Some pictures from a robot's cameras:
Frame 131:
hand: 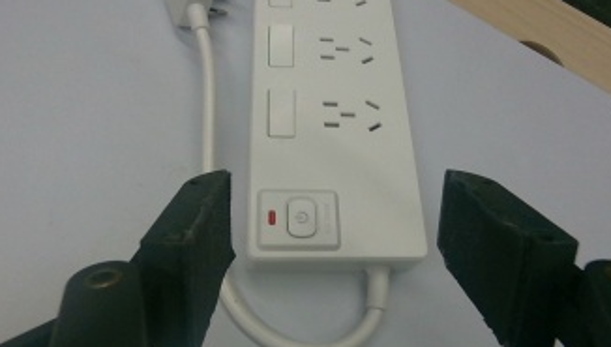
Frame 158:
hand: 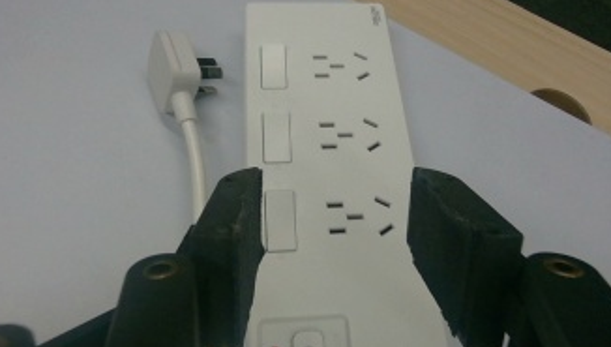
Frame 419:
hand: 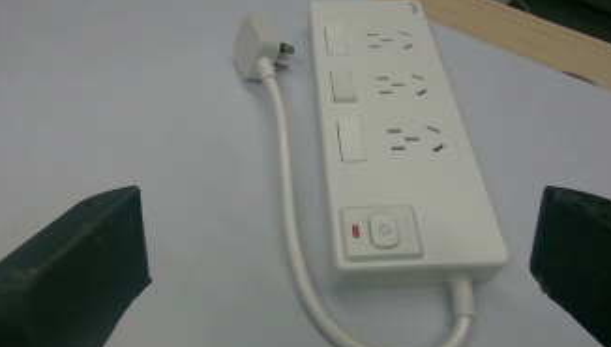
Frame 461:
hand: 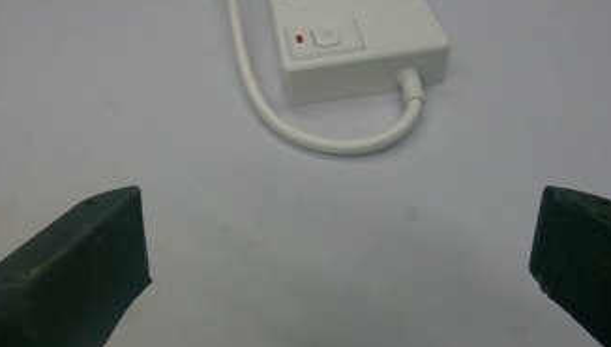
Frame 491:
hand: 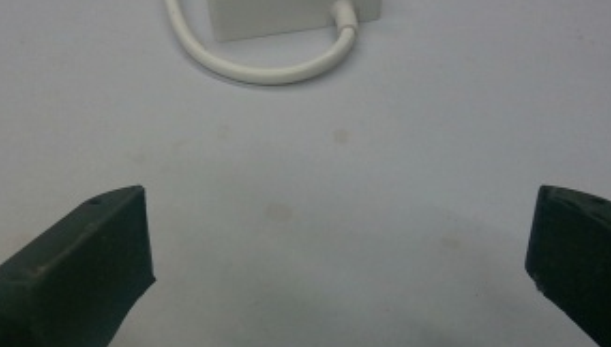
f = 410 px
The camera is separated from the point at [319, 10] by 202 mm.
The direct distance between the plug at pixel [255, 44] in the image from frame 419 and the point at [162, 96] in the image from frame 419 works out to 75 mm.
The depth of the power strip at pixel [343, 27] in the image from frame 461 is 214 mm.
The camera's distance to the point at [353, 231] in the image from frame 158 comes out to 189 mm.
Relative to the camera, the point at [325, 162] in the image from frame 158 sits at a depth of 203 mm.
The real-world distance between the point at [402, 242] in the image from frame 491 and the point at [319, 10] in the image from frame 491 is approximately 125 mm.
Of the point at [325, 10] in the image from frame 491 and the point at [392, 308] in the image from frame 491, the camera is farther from the point at [325, 10] in the image from frame 491.
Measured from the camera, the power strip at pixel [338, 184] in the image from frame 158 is 199 mm away.
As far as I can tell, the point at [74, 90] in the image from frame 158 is 235 mm from the camera.
